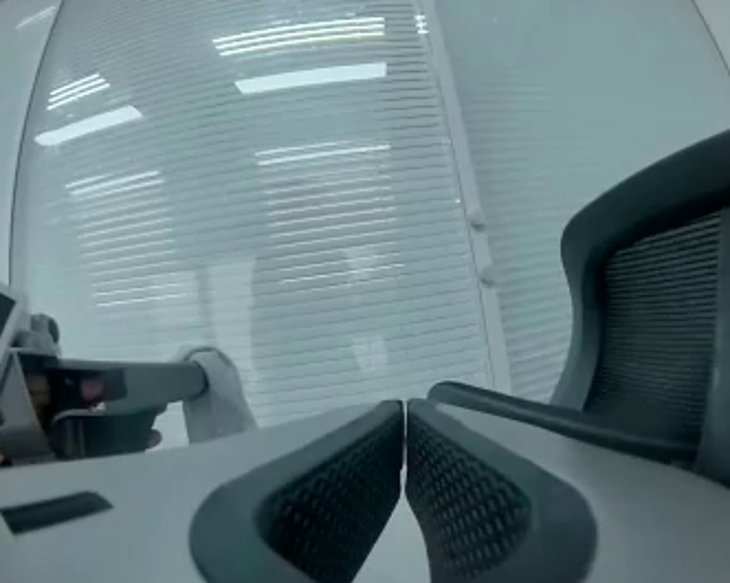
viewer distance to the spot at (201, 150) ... 62.4cm
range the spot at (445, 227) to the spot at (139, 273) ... 62.1cm
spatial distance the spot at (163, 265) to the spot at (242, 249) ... 17.2cm
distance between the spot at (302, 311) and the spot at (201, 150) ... 39.1cm
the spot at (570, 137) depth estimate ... 60.1cm
